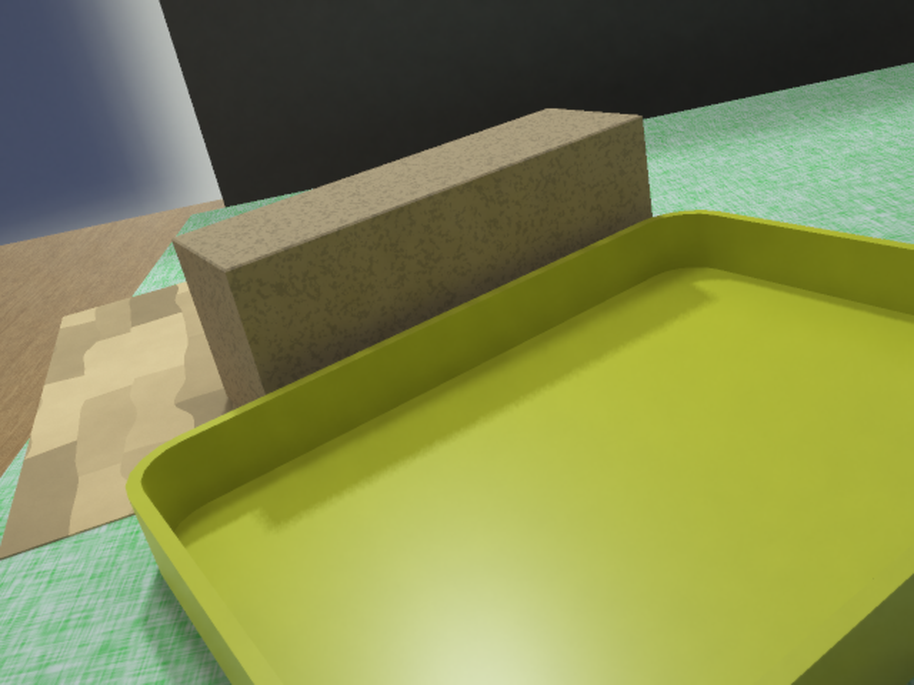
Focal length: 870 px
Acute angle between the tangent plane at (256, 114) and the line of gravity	0 degrees
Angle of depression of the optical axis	25 degrees
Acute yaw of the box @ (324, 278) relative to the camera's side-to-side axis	34 degrees
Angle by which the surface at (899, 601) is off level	90 degrees
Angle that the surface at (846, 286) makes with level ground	90 degrees
